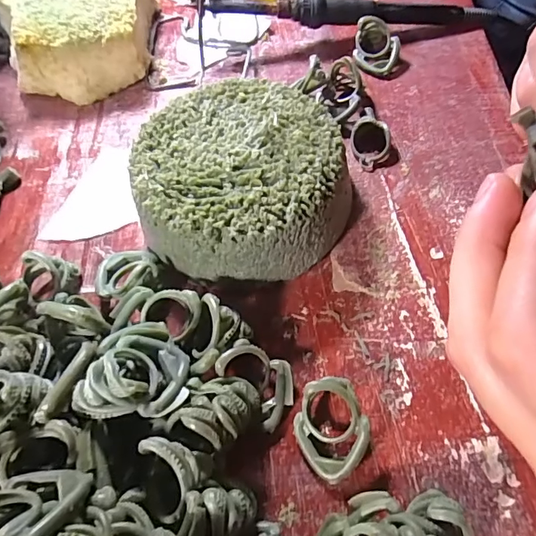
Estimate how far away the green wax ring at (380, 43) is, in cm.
30.5
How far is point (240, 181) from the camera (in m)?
0.209
